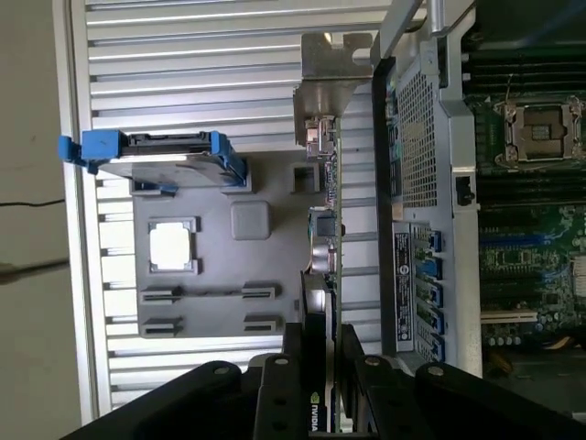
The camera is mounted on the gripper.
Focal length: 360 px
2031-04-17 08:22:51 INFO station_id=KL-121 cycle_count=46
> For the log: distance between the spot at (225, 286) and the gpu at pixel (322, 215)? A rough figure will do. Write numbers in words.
twenty-six centimetres
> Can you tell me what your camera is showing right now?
My black gripper is holding a computer card edge-on above a grey holder on a ribbed metallic surface, with an open computer chassis on the right.
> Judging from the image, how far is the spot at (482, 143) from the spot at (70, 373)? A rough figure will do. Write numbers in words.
one hundred forty-three centimetres
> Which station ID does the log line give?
KL-121
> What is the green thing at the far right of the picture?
A computer circuit board
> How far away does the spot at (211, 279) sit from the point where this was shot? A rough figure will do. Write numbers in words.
forty-one centimetres
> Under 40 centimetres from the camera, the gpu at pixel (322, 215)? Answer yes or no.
yes
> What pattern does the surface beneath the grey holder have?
It has parallel raised ridges running across it, like stripes.
